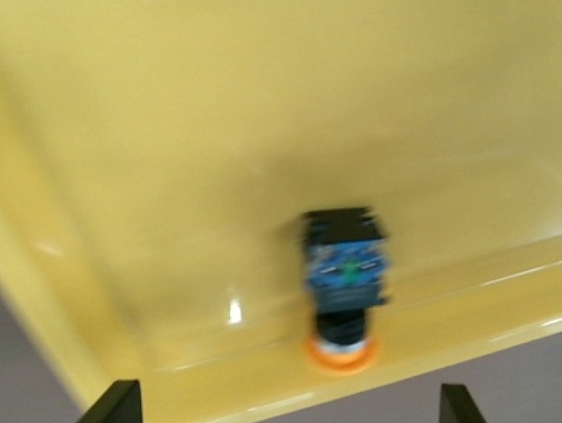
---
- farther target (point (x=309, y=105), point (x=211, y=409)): Point (x=211, y=409).
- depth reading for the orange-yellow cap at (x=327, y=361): 26.0 centimeters.
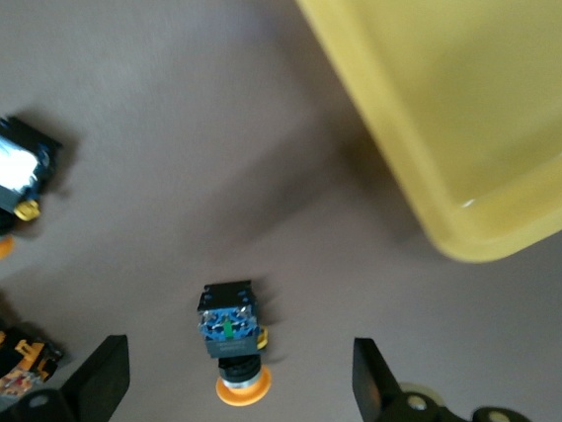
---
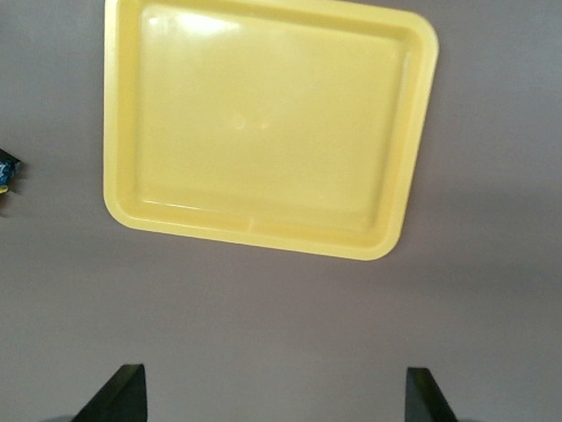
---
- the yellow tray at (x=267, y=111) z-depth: 49.2 centimeters.
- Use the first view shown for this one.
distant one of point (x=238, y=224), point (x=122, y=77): Point (x=238, y=224).
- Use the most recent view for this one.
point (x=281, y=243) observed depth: 50.5 centimeters.
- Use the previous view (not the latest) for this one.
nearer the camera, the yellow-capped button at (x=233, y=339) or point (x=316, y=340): The yellow-capped button at (x=233, y=339).
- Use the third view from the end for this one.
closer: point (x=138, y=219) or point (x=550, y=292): Point (x=138, y=219).
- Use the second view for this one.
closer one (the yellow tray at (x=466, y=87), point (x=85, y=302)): The yellow tray at (x=466, y=87).
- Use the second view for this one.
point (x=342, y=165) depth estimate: 22.7 centimeters.
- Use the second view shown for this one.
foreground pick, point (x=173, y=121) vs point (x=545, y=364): Point (x=173, y=121).
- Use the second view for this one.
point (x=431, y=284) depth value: 26.3 centimeters.
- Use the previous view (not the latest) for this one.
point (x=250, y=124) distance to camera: 21.6 centimeters.
